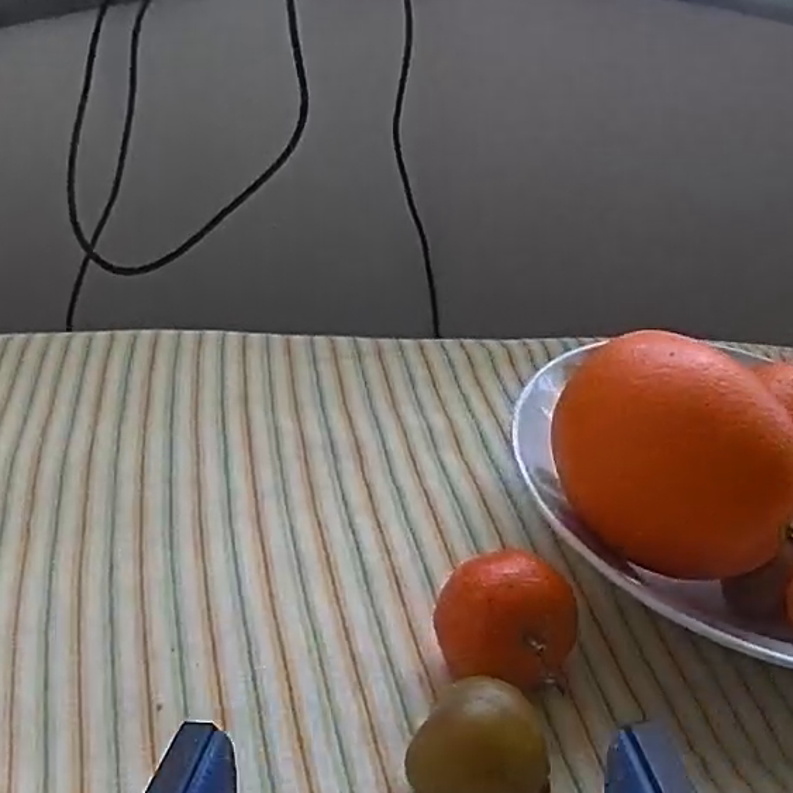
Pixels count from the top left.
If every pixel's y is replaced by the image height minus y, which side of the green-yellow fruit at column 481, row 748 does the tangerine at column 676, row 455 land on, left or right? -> right
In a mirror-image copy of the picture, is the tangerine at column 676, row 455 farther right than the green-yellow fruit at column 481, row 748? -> no
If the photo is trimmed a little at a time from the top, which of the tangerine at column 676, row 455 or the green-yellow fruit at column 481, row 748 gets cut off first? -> the tangerine
